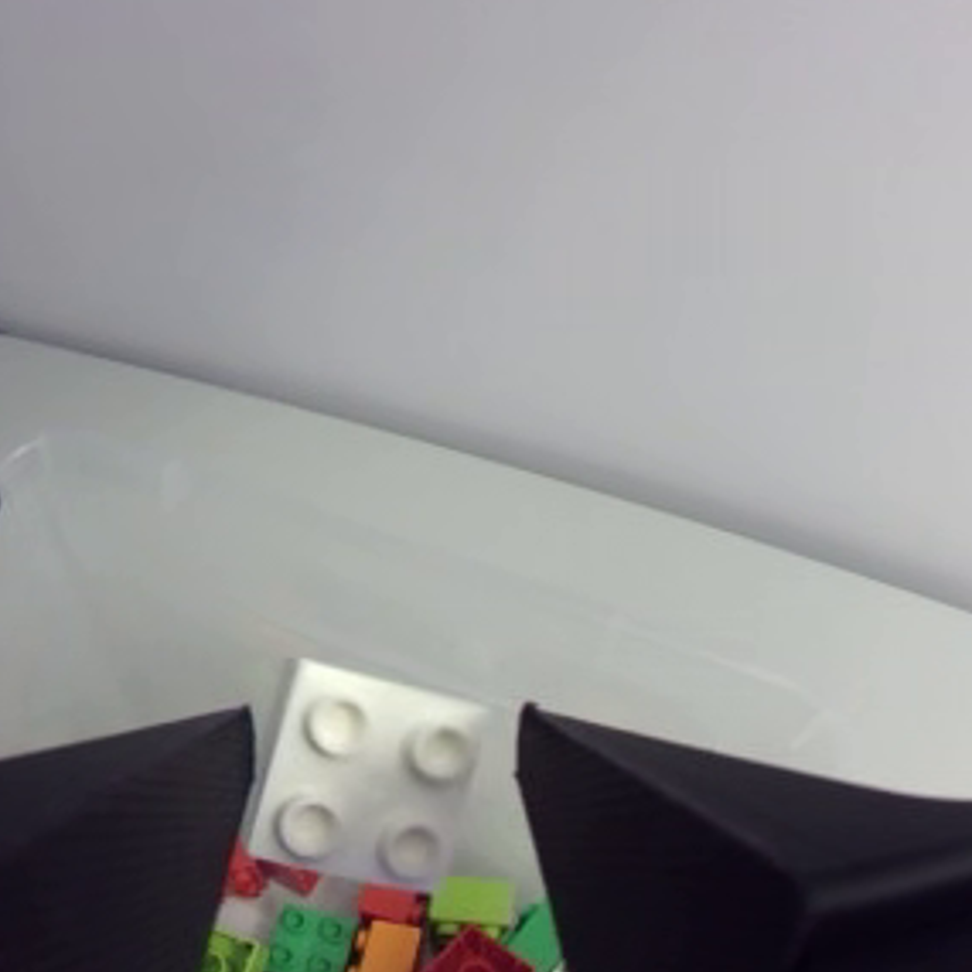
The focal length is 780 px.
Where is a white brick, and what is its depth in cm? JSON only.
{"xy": [380, 779], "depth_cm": 12.2}
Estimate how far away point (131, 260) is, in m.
0.555
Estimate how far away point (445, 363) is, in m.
0.491
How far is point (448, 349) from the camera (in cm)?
48.4
